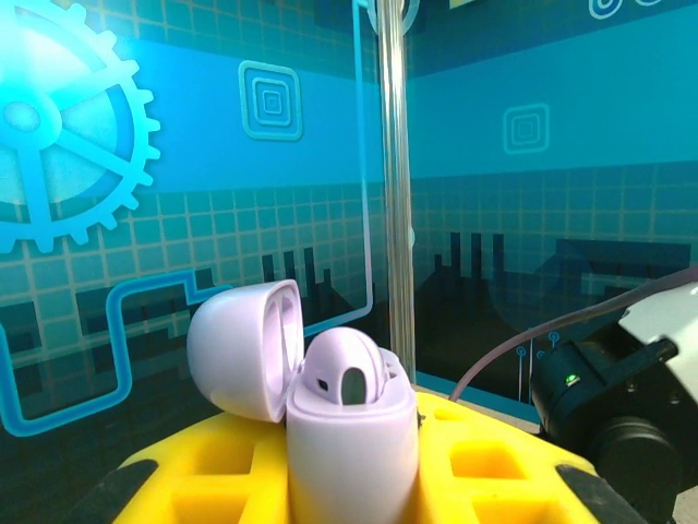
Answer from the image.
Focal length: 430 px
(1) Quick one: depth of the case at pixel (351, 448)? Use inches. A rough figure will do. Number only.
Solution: 2
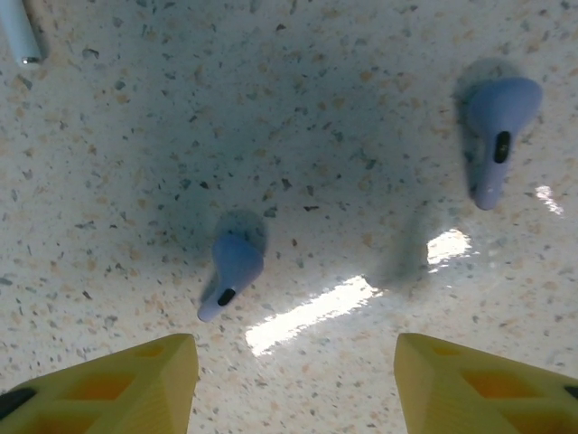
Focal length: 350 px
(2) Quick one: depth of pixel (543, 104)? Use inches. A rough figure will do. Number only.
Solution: 4
